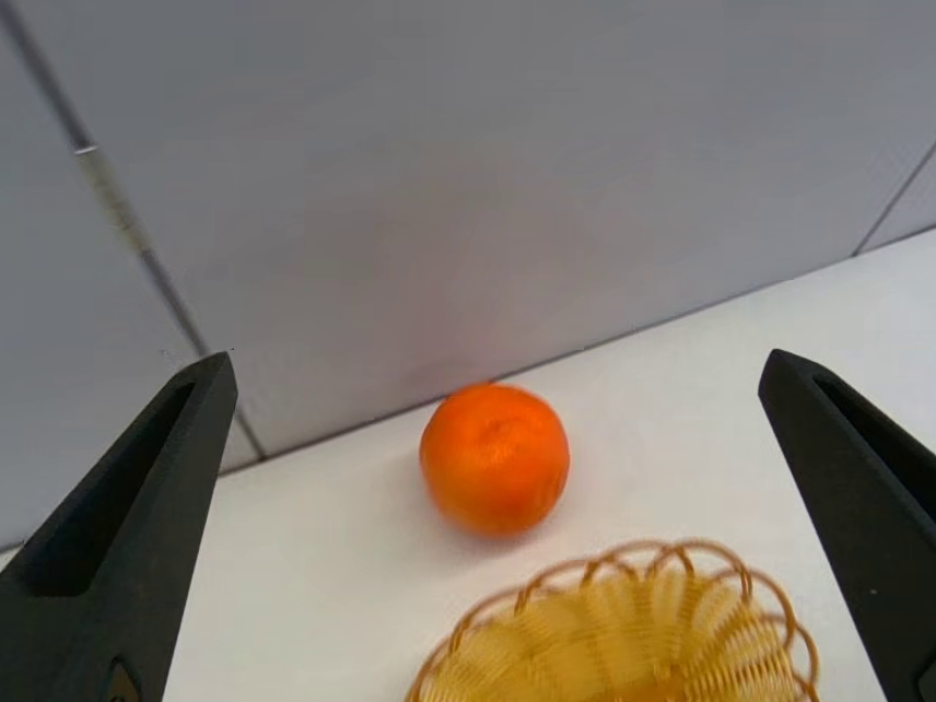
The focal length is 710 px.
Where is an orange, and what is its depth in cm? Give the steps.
Location: (494, 449)
Edges: (427, 425), (561, 492)
Span in the image = sqrt((561 - 427)^2 + (492 - 425)^2) = 150 px
Real span ≈ 7.4 cm
Distance from the camera = focal length * real span / span in the image = 710 * 7.4 / 150 = 35.0 cm
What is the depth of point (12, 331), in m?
0.260
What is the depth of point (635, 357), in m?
0.442
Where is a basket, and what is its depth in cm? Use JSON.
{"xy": [631, 665], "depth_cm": 33.4}
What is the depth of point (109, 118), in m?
0.206
